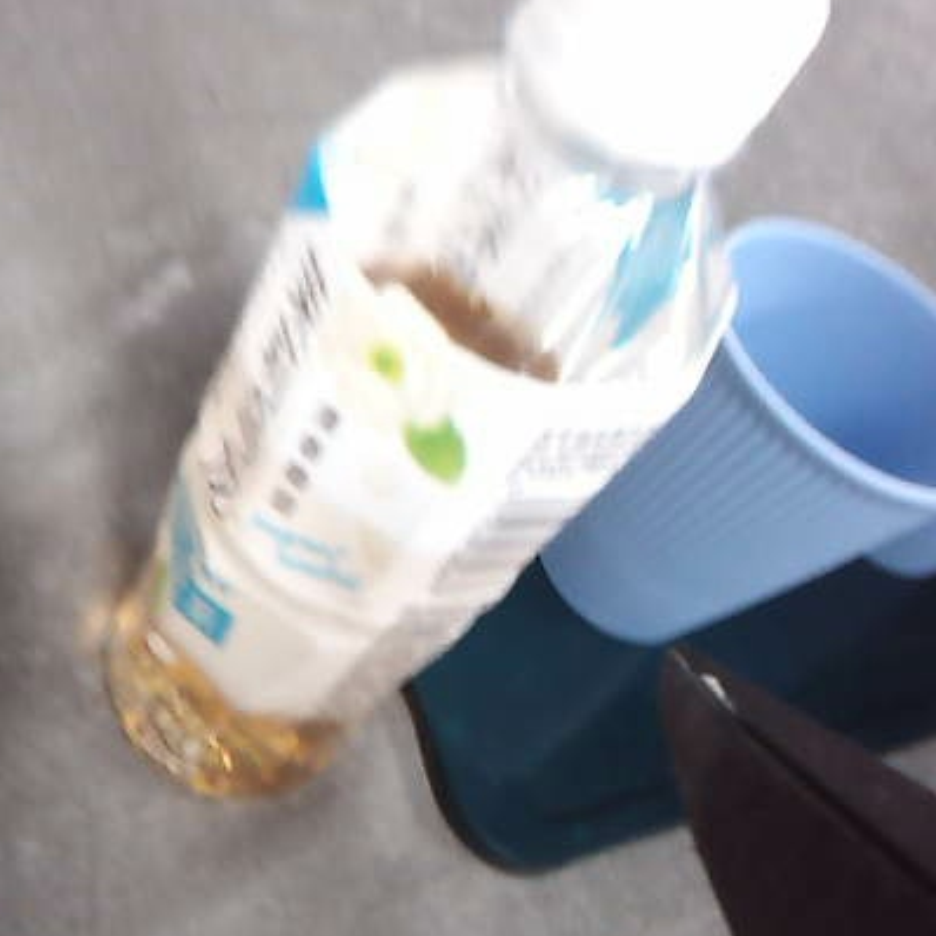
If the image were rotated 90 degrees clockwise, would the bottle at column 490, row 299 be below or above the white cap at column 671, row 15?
Above.
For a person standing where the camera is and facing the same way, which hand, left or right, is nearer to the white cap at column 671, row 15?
Right.
